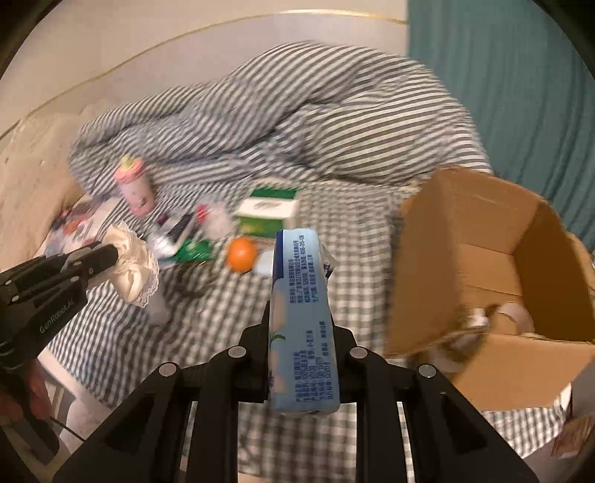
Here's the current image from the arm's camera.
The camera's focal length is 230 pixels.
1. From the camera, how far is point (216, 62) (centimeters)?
95.1 cm
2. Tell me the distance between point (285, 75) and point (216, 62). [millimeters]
1038 mm
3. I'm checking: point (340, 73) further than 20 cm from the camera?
yes
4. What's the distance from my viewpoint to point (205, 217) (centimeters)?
38.4 cm
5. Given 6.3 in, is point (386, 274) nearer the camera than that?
no
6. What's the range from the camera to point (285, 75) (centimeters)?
37.6 cm
